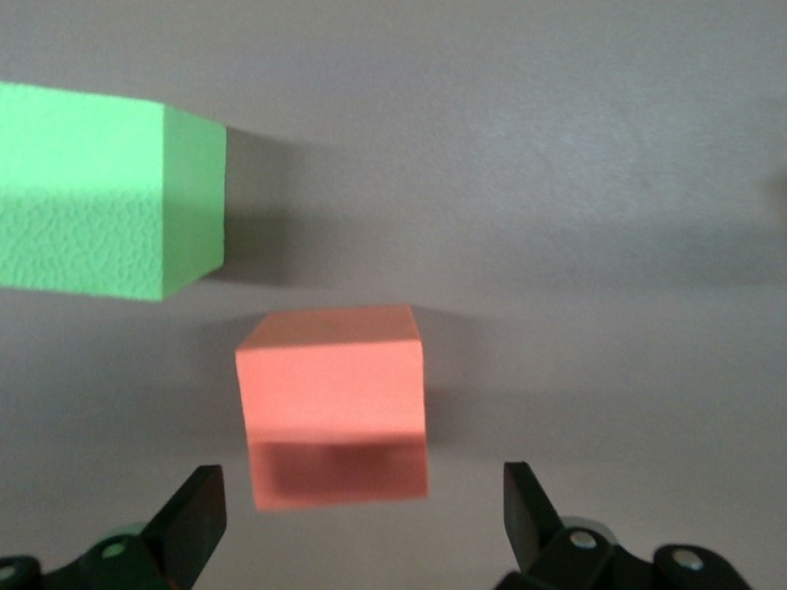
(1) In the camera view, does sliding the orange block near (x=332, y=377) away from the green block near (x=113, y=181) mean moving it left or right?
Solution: Right.
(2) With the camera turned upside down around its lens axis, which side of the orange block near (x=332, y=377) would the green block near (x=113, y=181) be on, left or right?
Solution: Right.
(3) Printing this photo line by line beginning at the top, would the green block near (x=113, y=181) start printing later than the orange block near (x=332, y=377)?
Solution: No.
